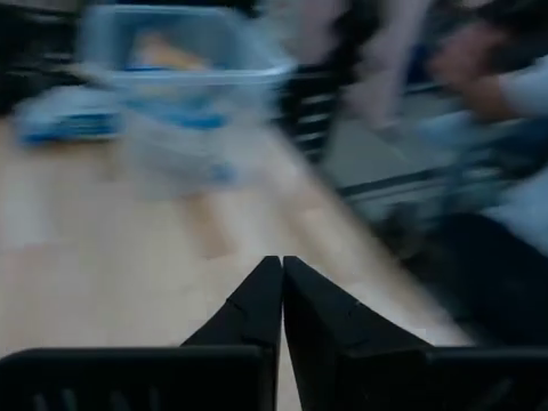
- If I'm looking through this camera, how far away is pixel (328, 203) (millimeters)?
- approx. 458 mm
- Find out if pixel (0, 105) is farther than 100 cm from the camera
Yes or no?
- no
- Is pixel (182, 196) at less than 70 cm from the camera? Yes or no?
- yes
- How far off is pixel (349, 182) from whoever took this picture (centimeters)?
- approx. 209.3 cm
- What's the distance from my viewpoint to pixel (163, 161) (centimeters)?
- approx. 40.2 cm
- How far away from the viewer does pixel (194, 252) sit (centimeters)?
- approx. 36.1 cm
